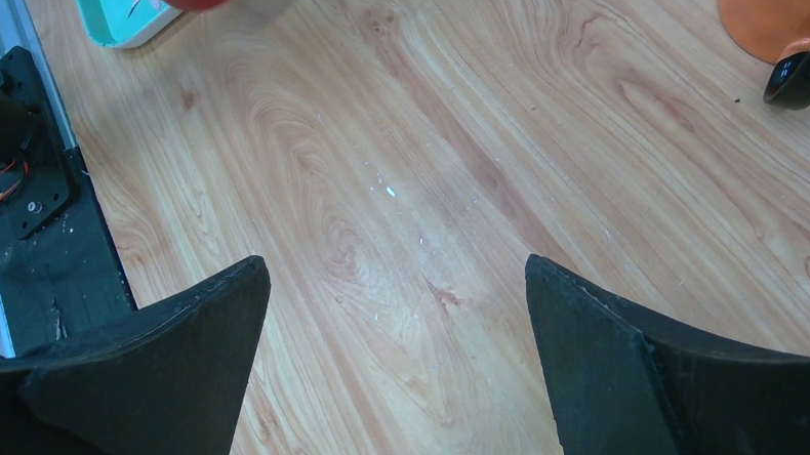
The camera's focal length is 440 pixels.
<question>Answer left or right: which side of the orange mug seen at (777,5) is the hand on in the photo? Return JSON.</question>
<answer>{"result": "left"}</answer>
<question>For the gripper to line itself up with the black handle seen at (805,72), does it need to move left or right? Return JSON.</question>
<answer>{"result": "right"}</answer>
